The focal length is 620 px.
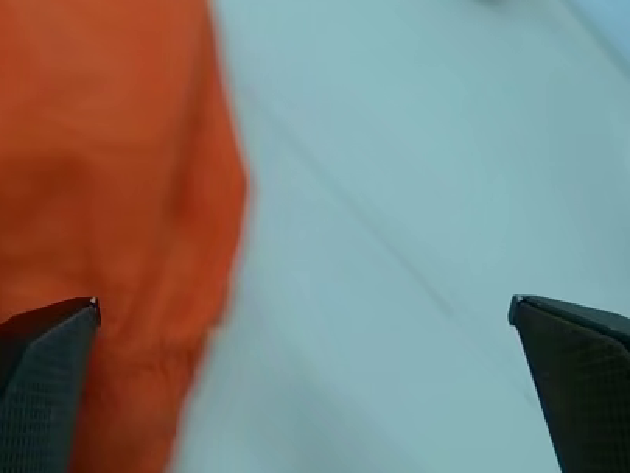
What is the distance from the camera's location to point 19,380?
67 mm

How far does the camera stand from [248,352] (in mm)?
160

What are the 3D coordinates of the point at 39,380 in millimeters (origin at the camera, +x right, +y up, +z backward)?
(-35, -18, -73)

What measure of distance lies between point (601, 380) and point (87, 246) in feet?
0.285

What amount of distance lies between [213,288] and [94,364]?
1.80 inches

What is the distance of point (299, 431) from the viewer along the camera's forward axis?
0.159 metres

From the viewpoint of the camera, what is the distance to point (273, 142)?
0.698ft

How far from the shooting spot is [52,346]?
0.077 m

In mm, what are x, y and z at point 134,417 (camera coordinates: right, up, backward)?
(-36, -36, -118)

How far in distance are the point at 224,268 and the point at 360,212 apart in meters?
0.083

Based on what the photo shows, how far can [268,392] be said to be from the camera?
158 millimetres

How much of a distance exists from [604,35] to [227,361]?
0.530 m

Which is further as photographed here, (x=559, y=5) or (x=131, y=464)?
(x=559, y=5)

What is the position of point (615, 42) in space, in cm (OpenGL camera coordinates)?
(25.7, 16.7, -56.2)

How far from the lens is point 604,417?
8.2cm

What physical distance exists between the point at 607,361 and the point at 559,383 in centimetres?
1.3

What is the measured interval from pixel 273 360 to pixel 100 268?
6.5 centimetres

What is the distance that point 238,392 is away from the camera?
0.495ft

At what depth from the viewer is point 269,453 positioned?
149 millimetres
